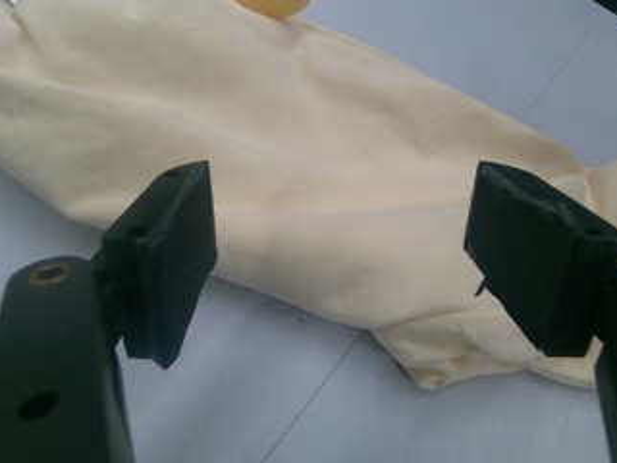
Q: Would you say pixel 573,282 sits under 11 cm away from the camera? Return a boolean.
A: true
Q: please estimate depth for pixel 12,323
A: The distance from the camera to pixel 12,323 comes out to 6.4 cm.
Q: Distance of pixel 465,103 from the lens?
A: Along the camera's viewing axis, pixel 465,103 is 23.2 cm out.
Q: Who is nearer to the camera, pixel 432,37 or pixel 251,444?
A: Looking at pixel 432,37 and pixel 251,444, the camera sits closer to pixel 251,444.
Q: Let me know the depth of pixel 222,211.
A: Seen from the camera, pixel 222,211 lies at a depth of 17.3 cm.
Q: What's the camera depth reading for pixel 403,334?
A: Measured from the camera, pixel 403,334 is 16.8 cm away.
